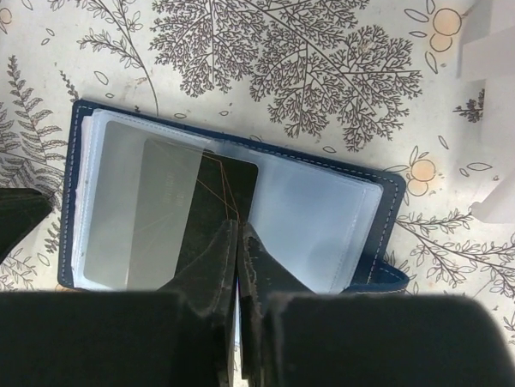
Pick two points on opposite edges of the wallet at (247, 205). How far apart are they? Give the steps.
Real size ≈ 16.5 cm
Opposite edges: (63, 193), (396, 215)
Size in the image = √((396 - 63)² + (215 - 193)²) = 334 px
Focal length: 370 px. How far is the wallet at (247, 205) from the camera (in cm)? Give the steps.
Distance = focal length × real size / size in the image = 370 × 16.5 / 334 = 18.3 cm
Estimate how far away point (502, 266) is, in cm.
16.1
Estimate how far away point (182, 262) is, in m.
0.19
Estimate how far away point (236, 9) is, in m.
0.16
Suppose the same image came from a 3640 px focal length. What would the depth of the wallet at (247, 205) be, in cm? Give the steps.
Distance = focal length × real size / size in the image = 3640 × 16.5 / 334 = 179.8 cm
